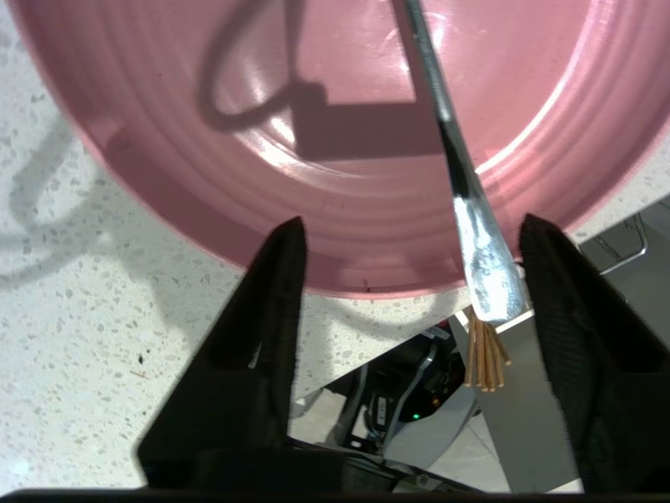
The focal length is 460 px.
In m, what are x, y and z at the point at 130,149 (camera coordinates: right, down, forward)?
(-0.066, -0.033, 0.153)

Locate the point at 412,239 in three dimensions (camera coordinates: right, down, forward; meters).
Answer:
(0.030, -0.005, 0.178)

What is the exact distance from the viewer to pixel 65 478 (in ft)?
0.858

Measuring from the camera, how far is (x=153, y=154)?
0.521 feet

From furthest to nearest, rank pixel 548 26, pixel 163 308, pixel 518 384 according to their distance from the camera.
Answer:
pixel 518 384 > pixel 163 308 > pixel 548 26

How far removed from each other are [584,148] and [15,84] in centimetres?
20.0

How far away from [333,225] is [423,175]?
4.0 centimetres

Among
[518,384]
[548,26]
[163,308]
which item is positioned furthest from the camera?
[518,384]

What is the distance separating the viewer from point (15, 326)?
21.2 centimetres

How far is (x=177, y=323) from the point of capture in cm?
21.2

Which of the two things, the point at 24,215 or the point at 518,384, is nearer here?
the point at 24,215

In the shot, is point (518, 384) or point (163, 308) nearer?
point (163, 308)

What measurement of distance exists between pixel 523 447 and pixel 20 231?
18.20 inches

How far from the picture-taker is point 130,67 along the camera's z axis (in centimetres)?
15.1

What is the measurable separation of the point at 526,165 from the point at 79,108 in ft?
0.492

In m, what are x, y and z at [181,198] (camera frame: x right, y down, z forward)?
(-0.053, -0.018, 0.162)

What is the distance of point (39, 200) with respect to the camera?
185 millimetres

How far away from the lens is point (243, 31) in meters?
0.152

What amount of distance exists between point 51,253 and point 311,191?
0.365 ft

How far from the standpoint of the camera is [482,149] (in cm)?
16.9

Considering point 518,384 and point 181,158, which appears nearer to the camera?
point 181,158

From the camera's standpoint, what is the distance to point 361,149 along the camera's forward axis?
17.0 centimetres

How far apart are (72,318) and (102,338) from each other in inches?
0.59
